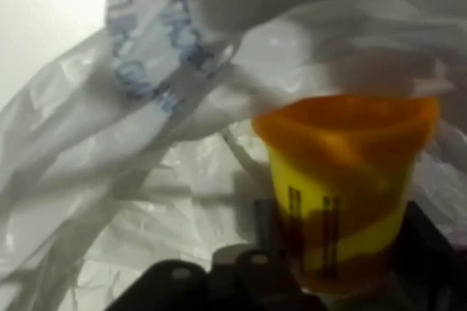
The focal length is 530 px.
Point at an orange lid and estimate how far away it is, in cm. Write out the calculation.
Location: (345, 139)
Edges: (255, 130), (433, 130)
Apparent size = 433 - 255 = 178 px
Actual size: about 4.4 cm
Distance from the camera = focal length * actual size / apparent size = 530 * 4.4 / 178 = 13.1 cm
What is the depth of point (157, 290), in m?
0.112
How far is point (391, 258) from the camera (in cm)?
15.6
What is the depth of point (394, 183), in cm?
13.5
